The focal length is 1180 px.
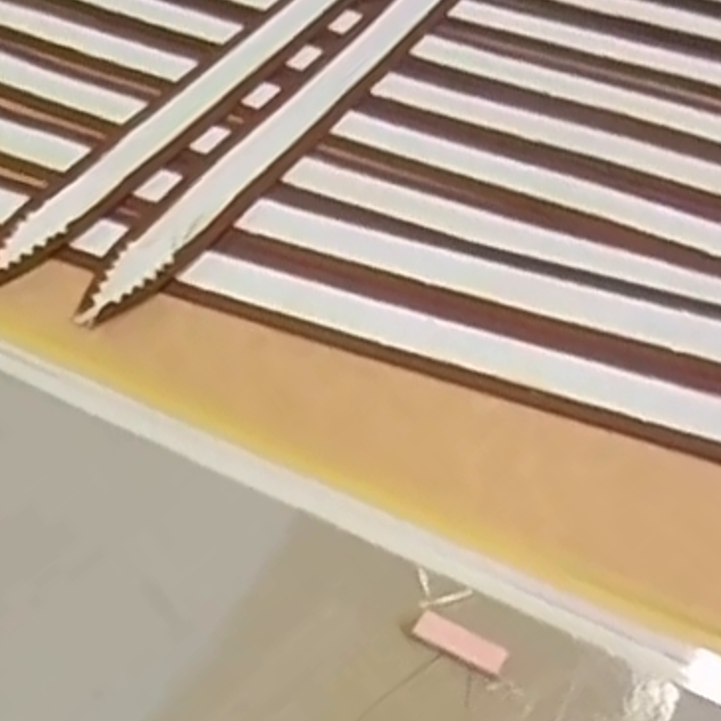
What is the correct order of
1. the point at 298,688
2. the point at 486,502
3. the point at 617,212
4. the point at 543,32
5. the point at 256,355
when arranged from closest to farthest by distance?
the point at 298,688
the point at 486,502
the point at 256,355
the point at 617,212
the point at 543,32

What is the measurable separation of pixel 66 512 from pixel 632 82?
34.6 centimetres

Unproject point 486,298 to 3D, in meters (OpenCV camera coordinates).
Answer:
(0.050, -0.025, 0.478)

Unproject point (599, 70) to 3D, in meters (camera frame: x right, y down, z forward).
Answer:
(0.118, -0.144, 0.592)

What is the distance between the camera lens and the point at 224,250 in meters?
0.496

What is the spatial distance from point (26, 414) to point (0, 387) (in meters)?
0.017

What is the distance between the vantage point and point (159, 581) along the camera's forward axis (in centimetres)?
40.0

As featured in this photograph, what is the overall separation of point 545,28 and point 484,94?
0.221 feet

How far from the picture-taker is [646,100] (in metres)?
0.572

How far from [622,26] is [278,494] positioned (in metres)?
0.335

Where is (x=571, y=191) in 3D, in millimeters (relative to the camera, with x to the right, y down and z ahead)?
(92, -75, 525)

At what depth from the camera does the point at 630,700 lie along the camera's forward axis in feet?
1.209

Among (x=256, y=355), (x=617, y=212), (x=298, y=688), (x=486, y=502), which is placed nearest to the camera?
(x=298, y=688)

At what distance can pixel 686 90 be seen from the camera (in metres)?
0.575

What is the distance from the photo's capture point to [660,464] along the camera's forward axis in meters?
0.423

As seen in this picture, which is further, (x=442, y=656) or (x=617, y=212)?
(x=617, y=212)

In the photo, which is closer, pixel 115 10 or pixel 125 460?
pixel 125 460

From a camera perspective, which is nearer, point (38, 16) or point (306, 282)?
point (306, 282)

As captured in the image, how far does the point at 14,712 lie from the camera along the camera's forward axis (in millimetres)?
370

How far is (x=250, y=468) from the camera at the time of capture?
425 mm

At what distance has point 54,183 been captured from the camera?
524 millimetres

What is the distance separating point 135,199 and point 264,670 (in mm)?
231

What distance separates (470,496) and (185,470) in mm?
103
